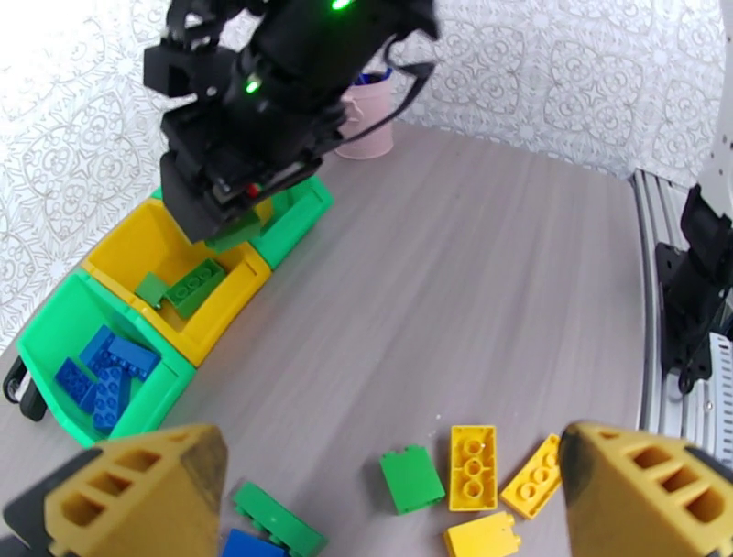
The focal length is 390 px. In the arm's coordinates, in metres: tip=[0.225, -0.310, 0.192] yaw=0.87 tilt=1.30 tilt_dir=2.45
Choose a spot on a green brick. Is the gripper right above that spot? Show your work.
Green brick: pixel (413, 482)
Where the gripper would land: (395, 532)
Error right in the picture ≈ 0.012 m
Error up in the picture ≈ 0.031 m
Picture right, in the arm's axes = (cos(yaw), sin(yaw)) = (cos(0.87), sin(0.87)) = (0.645, 0.764)
Picture up, in the arm's axes = (-sin(yaw), cos(yaw)) = (-0.764, 0.645)
Move = error right × picture right + error up × picture up = 0.012 × (0.645, 0.764) + 0.031 × (-0.764, 0.645) = (-0.016, 0.029) m
New position = tip + move = (0.225, -0.310) + (-0.016, 0.029) = (0.209, -0.281) m
Length of the move = √((-0.016)² + 0.029²) = 0.033 m
Lined up (within 0.02 m)? 0.033 ≥ 0.02, so no
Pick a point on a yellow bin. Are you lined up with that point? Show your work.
Yellow bin: pixel (146, 245)
Where the gripper would land: (395, 532)
Error right in the picture ≈ -0.282 m
Error up in the picture ≈ 0.260 m
Picture right, in the arm's axes = (cos(yaw), sin(yaw)) = (cos(0.87), sin(0.87)) = (0.645, 0.764)
Picture up, in the arm's axes = (-sin(yaw), cos(yaw)) = (-0.764, 0.645)
Move = error right × picture right + error up × picture up = -0.282 × (0.645, 0.764) + 0.260 × (-0.764, 0.645) = (-0.381, -0.048) m
New position = tip + move = (0.225, -0.310) + (-0.381, -0.048) = (-0.156, -0.358) m
Length of the move = √((-0.381)² + (-0.048)²) = 0.384 m
Lined up (within 0.02 m)? 0.384 ≥ 0.02, so no
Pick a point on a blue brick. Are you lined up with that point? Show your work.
Blue brick: pixel (243, 544)
Where the gripper would land: (395, 532)
Error right in the picture ≈ -0.098 m
Error up in the picture ≈ -0.023 m
Picture right, in the arm's axes = (cos(yaw), sin(yaw)) = (cos(0.87), sin(0.87)) = (0.645, 0.764)
Picture up, in the arm's axes = (-sin(yaw), cos(yaw)) = (-0.764, 0.645)
Move = error right × picture right + error up × picture up = -0.098 × (0.645, 0.764) + (-0.023) × (-0.764, 0.645) = (-0.046, -0.090) m
New position = tip + move = (0.225, -0.310) + (-0.046, -0.090) = (0.179, -0.400) m
Length of the move = √((-0.046)² + (-0.090)²) = 0.101 m
Lined up (within 0.02 m)? 0.101 ≥ 0.02, so no
